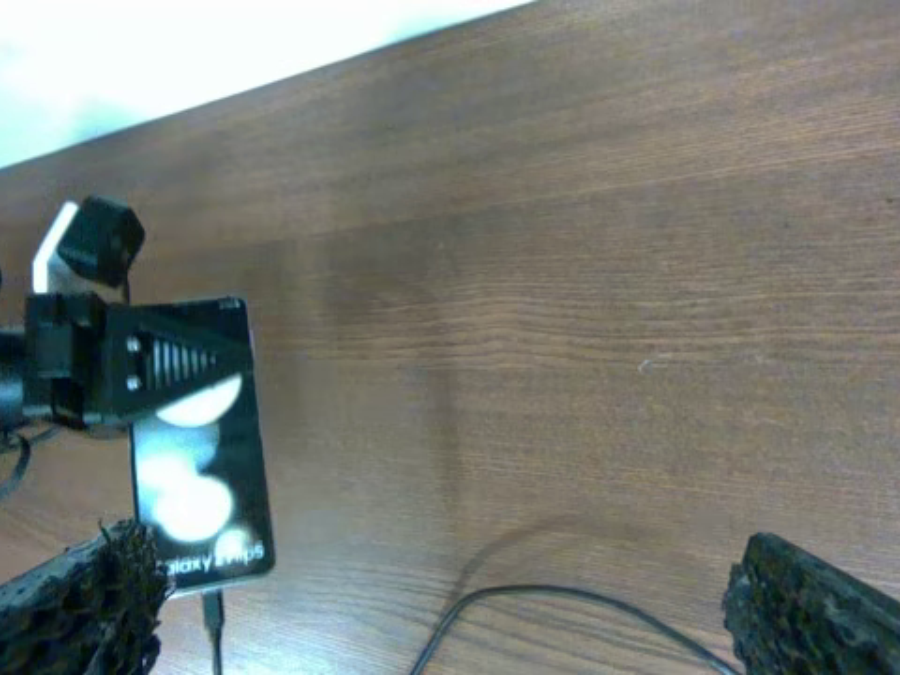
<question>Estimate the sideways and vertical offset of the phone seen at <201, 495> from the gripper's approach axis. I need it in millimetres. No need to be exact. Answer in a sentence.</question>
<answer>Move the gripper 139 millimeters left and 148 millimeters down.</answer>
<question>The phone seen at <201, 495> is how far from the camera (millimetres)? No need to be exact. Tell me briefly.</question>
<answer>About 333 millimeters.</answer>
